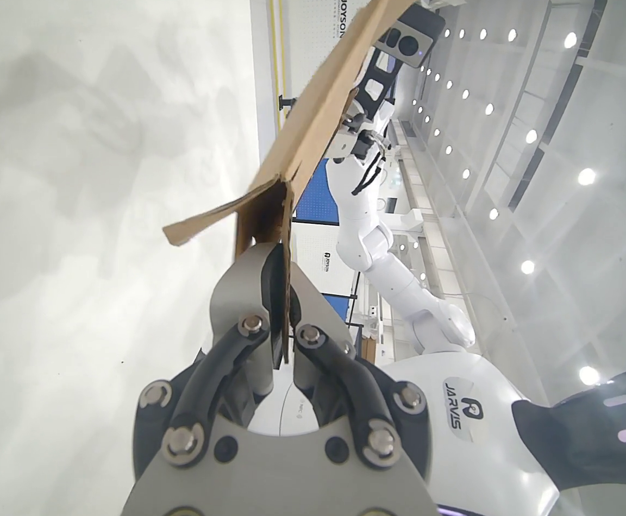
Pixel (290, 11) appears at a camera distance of 232 cm.
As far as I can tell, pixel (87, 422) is 23 cm from the camera.
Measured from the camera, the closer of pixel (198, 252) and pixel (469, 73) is pixel (198, 252).
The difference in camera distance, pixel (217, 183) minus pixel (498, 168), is -453 cm.
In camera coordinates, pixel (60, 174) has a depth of 18 cm.
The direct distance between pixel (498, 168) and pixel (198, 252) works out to 602 cm.
